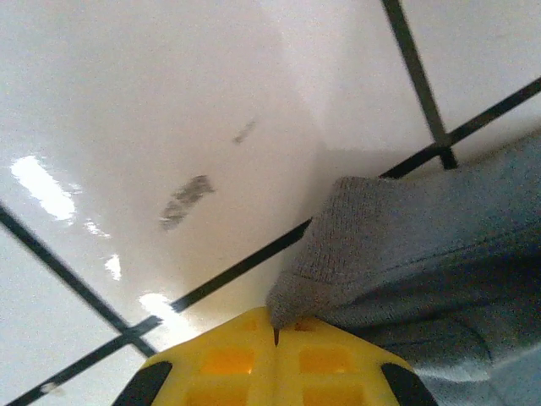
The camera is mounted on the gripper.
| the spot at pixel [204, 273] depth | 0.091 m |
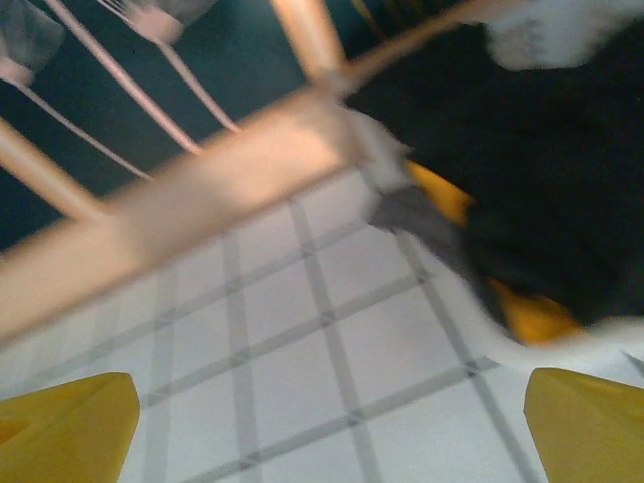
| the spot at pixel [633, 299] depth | 0.179 m |
